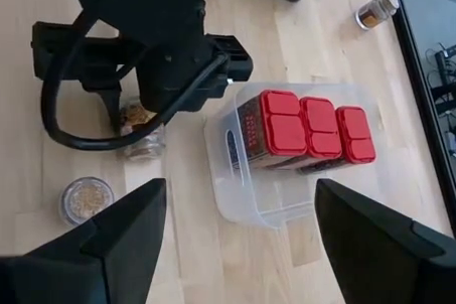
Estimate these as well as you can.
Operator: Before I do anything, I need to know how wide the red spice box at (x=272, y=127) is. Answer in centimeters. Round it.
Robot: 6 cm
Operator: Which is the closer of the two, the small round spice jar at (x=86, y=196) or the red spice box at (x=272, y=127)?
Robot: The small round spice jar
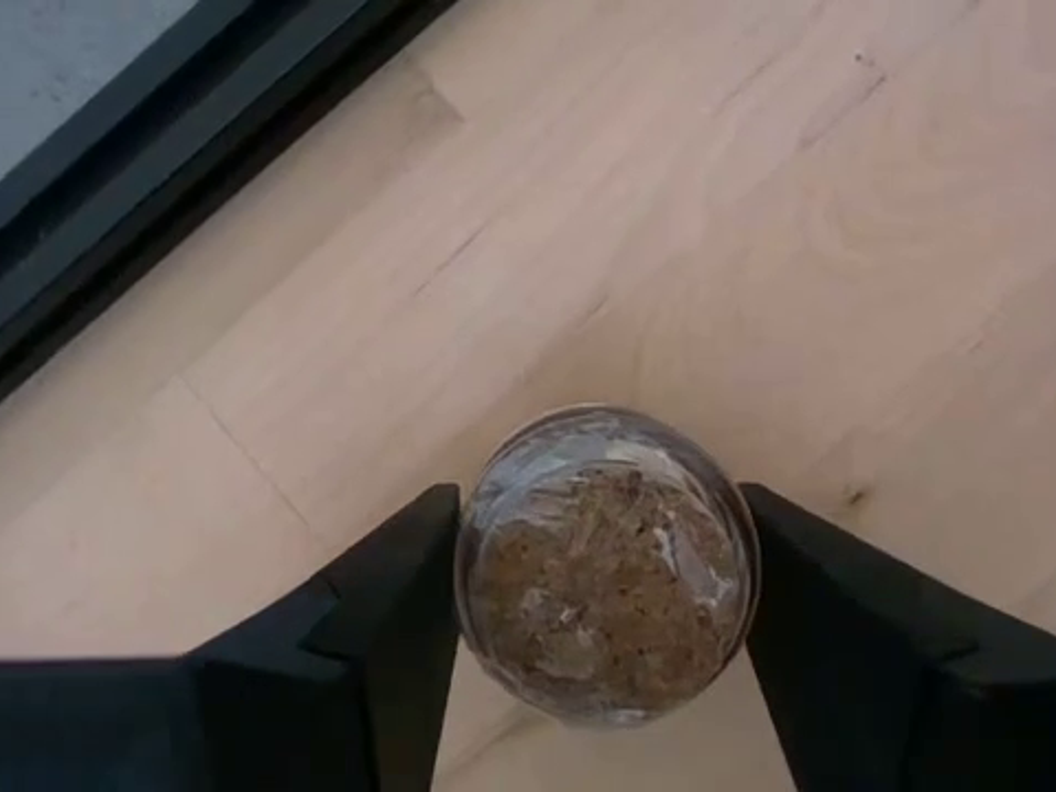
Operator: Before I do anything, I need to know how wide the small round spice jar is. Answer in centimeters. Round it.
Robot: 4 cm
